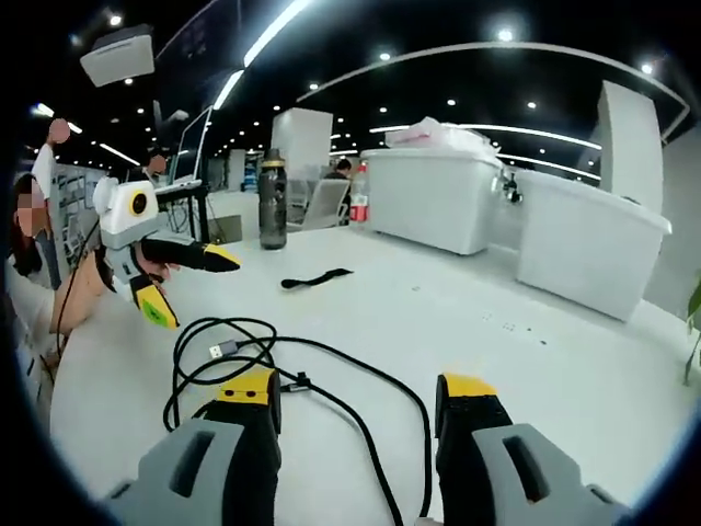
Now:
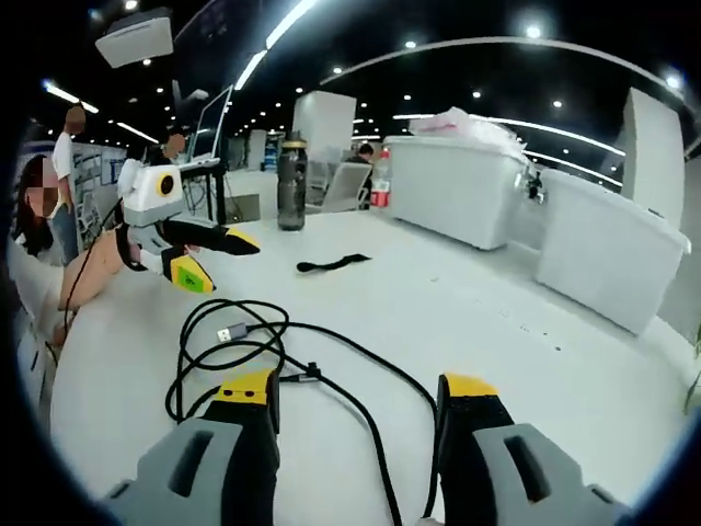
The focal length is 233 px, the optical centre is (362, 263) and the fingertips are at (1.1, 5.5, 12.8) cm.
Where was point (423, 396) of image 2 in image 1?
[413, 400]
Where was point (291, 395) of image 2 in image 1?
[285, 403]
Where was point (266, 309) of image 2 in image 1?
[254, 325]
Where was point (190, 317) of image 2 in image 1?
[181, 335]
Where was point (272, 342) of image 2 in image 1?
[261, 356]
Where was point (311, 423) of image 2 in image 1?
[305, 430]
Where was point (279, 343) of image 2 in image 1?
[269, 357]
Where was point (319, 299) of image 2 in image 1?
[305, 314]
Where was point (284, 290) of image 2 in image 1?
[270, 307]
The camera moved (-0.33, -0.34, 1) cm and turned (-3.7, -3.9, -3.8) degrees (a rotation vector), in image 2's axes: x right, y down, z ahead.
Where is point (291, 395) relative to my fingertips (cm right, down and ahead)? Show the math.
Same point in image 1: (285, 403)
Lens distortion: too large to triangulate
Depth ≈ 15.7 cm
Right of the camera ≈ -5.6 cm
Down from the camera ≈ 10.5 cm
From the fingertips = (right, down, depth) − fingertips = (-5.6, 10.5, 15.7) − (1.1, 5.5, 12.8) = (-6.7, 5.0, 2.9) cm
Between the fingers? no
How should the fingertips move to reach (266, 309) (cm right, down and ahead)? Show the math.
Same point in image 1: (254, 325)
Lens distortion: small
Corrected for the turn = (254, 325) rotated by (3.7, 3.9, 3.8) degrees = (271, 301)
Shift in y = 301 − 309 = -8 px, too small to triangulate
Depth ≈ 25.6 cm
Right of the camera ≈ -11.4 cm
Down from the camera ≈ 5.5 cm
From the fingertips = (right, down, depth) − fingertips = (-11.4, 5.5, 25.6) − (1.1, 5.5, 12.8) = (-12.5, 0.0, 12.8) cm
Between the fingers? no
